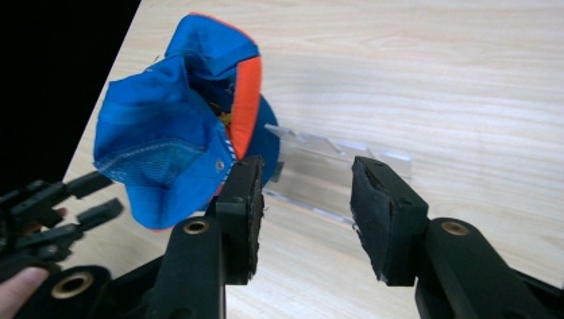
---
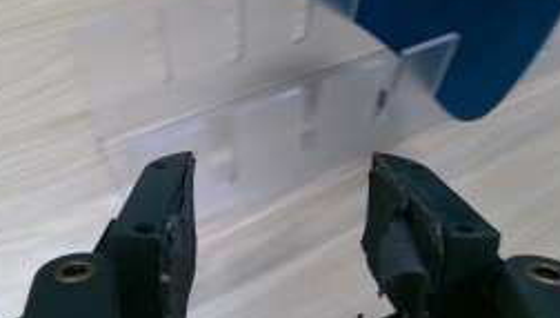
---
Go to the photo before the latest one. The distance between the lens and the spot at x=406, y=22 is 338 mm.
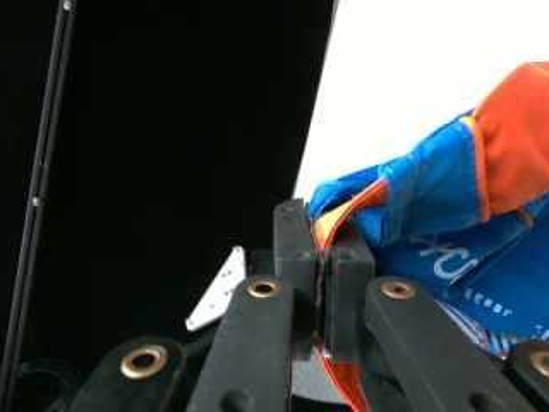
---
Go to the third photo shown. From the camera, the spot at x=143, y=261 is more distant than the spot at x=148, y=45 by 182 mm.
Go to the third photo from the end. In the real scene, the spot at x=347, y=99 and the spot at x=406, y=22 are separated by 112 mm, point to point.
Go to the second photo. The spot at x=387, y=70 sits 196 mm from the camera.
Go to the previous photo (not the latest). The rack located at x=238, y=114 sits 165 mm from the camera.
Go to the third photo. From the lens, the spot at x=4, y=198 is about 1054 mm away.
